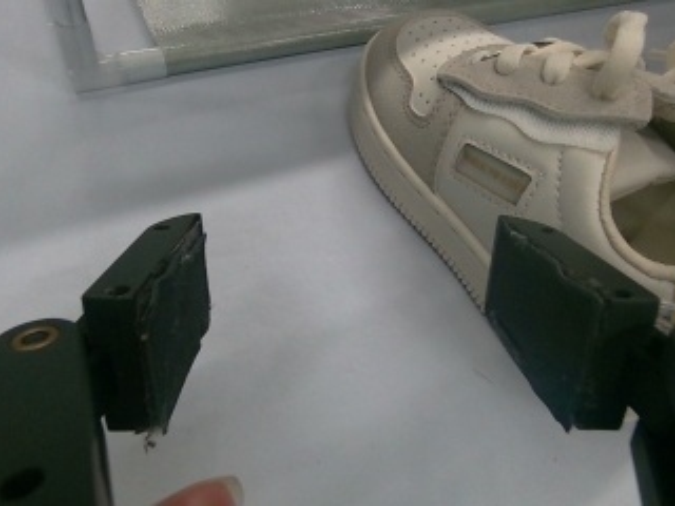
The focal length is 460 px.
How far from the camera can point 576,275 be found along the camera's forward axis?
0.080 m

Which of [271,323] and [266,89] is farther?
[266,89]

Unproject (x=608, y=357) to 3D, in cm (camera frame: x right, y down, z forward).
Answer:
(4.4, 1.7, 7.5)

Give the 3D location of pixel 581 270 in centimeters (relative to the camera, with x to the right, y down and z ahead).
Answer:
(4.3, 0.3, 8.2)

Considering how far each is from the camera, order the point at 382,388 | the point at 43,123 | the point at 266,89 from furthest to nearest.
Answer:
the point at 266,89
the point at 43,123
the point at 382,388

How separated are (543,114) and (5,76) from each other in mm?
192

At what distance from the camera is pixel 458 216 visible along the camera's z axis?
14.9 cm

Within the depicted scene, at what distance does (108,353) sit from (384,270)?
0.103m

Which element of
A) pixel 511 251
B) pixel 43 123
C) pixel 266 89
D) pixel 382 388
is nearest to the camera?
pixel 511 251

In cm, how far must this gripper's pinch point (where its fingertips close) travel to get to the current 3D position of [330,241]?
5.3

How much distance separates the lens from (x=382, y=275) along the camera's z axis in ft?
0.517

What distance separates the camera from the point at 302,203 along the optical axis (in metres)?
0.166

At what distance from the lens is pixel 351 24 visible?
0.218 m

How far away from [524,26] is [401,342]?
8.11 inches

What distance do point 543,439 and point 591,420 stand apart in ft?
0.224

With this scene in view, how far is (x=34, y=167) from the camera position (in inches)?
6.01

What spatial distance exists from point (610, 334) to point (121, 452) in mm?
114

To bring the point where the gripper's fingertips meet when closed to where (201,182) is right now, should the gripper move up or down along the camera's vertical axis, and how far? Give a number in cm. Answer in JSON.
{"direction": "up", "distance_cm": 2.1}

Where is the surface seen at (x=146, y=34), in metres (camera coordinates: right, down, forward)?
(-0.083, -0.095, 0.194)

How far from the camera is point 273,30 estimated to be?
0.209m

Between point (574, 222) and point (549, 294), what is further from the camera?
point (574, 222)

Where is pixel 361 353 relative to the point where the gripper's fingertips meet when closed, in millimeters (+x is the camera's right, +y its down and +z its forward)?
(7, 35, 34)

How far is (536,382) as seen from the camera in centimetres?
9.1

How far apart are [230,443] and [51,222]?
0.299 feet

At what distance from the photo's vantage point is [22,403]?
56 millimetres

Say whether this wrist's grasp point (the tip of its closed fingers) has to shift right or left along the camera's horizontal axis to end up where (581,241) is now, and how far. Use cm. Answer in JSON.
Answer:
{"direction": "right", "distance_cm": 5.8}

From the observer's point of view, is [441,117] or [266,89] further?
[266,89]
